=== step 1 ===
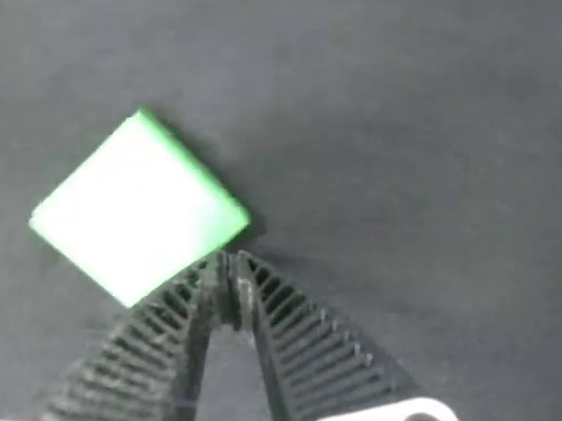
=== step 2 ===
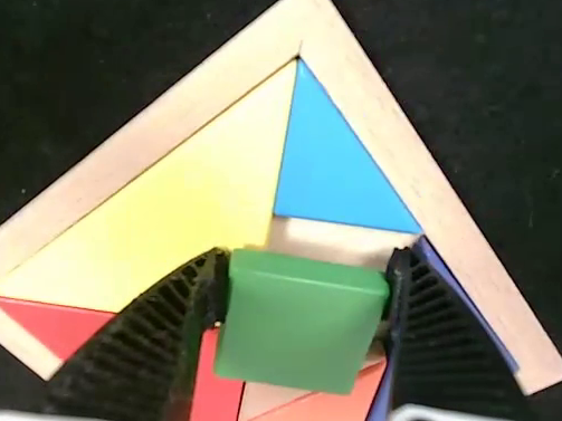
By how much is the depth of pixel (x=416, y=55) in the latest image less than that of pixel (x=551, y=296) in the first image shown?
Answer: 2.1cm
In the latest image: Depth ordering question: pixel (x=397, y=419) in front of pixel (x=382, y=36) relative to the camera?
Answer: Yes
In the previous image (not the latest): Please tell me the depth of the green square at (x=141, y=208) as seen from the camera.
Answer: 11.7cm
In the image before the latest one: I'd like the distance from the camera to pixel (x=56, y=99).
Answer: 11.7cm
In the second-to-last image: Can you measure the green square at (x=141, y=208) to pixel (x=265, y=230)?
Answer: 3.0cm
